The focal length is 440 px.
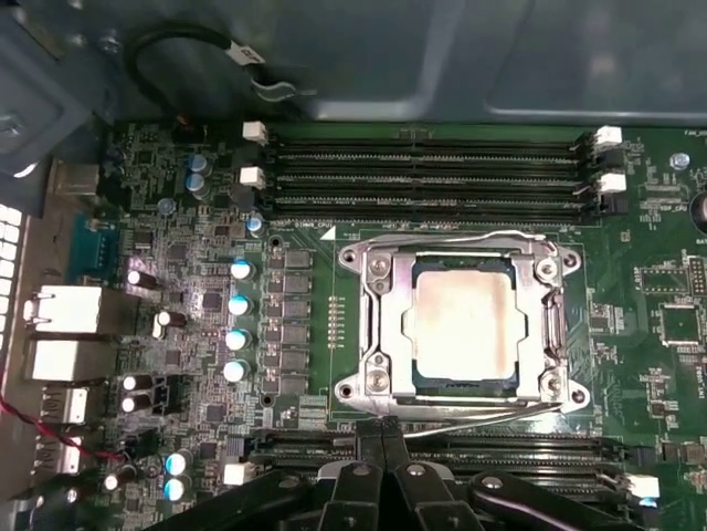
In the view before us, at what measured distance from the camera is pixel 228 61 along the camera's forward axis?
162 mm

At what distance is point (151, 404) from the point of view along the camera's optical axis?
0.17 meters

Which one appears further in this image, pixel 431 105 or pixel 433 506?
pixel 431 105

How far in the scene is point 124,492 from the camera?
0.17 m

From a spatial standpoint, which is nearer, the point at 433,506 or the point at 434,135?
the point at 433,506

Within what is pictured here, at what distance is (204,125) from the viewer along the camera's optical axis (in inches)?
7.90

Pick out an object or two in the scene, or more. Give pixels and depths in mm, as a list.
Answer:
- silver cpu cover (381, 321): 178 mm

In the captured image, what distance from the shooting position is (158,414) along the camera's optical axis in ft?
0.56

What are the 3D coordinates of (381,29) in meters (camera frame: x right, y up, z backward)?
(0.010, 0.081, -0.147)

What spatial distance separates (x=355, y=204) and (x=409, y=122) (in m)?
0.05

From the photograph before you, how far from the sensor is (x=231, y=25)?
0.15m

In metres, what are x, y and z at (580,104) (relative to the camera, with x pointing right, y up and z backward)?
(0.098, 0.071, -0.185)

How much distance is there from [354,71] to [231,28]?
48 millimetres

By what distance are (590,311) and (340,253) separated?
0.11m

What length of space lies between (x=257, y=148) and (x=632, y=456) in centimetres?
18.4

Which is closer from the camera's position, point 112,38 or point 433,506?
point 433,506

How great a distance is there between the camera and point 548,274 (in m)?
0.18

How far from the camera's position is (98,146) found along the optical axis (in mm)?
195
